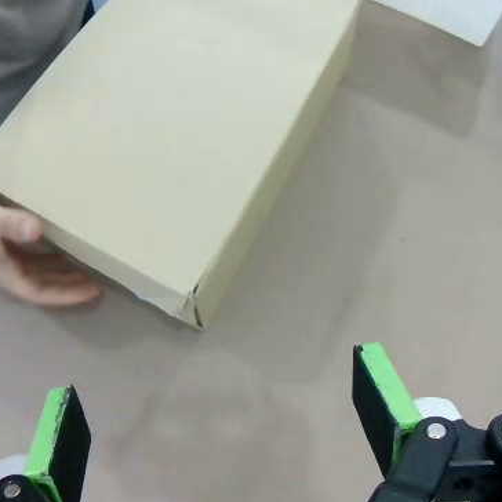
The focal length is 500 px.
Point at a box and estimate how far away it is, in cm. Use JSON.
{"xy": [177, 113], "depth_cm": 38.8}
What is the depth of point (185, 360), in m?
0.432
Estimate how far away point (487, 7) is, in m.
0.477
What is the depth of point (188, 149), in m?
0.375
